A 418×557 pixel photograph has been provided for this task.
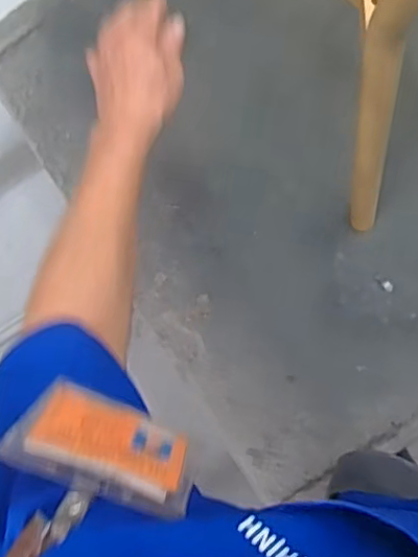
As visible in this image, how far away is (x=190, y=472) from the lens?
1.04m

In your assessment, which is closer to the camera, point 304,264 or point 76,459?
point 76,459

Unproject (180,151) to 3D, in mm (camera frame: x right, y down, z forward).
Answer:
(-47, -211, 1023)

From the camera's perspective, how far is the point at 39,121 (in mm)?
1149

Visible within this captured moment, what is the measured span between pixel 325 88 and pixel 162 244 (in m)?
0.38

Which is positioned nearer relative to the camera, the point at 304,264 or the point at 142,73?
the point at 142,73

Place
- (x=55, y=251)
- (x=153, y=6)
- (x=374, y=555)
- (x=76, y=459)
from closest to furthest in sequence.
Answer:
(x=374, y=555) → (x=76, y=459) → (x=55, y=251) → (x=153, y=6)

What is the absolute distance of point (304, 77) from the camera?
926mm

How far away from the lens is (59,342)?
0.46 meters

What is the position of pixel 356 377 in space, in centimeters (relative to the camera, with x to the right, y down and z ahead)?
(24.4, 16.3, 101.3)

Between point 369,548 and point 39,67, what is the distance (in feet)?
3.57

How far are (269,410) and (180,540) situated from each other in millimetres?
764

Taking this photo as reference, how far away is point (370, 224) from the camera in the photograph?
3.244ft

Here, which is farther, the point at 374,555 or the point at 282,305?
the point at 282,305

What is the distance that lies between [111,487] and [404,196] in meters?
0.78

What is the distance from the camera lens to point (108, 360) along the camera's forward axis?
0.47m

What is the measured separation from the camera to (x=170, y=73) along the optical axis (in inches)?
22.21

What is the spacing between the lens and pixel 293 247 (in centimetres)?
102.1

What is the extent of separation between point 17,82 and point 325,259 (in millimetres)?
662

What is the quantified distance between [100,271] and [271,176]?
0.56m

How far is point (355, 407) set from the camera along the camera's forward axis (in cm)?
100.9

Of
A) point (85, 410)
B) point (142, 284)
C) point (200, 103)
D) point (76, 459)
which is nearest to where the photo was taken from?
point (76, 459)

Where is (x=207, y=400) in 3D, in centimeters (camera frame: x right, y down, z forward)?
(-0.2, 20.6, 105.5)
